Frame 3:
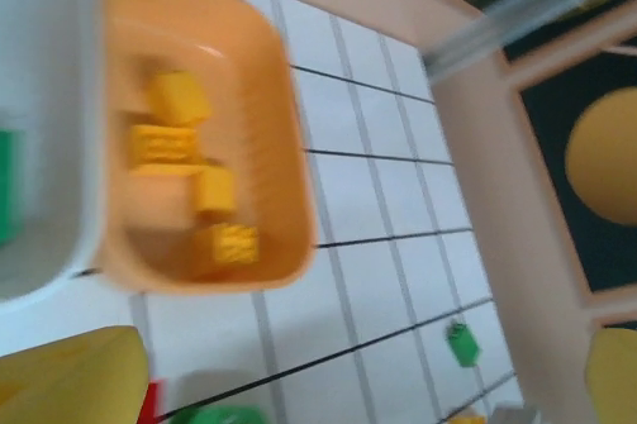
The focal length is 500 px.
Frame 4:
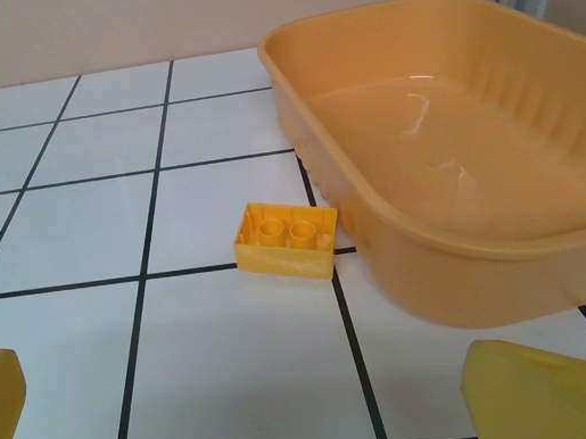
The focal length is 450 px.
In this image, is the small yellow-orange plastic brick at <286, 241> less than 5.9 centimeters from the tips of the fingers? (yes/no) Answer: no
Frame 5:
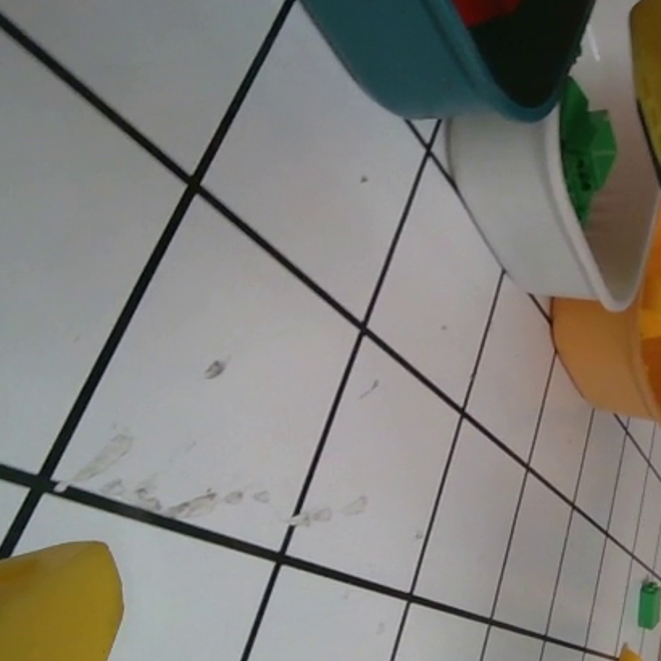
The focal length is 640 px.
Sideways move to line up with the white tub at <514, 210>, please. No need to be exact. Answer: right: 4 centimeters
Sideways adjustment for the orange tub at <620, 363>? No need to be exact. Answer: right: 13 centimeters
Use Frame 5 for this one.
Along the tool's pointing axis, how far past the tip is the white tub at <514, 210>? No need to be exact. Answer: approximately 25 centimeters
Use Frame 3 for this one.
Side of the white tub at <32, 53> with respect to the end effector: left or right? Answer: left
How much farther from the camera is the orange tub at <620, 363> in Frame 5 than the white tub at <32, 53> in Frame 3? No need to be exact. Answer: 9 centimeters
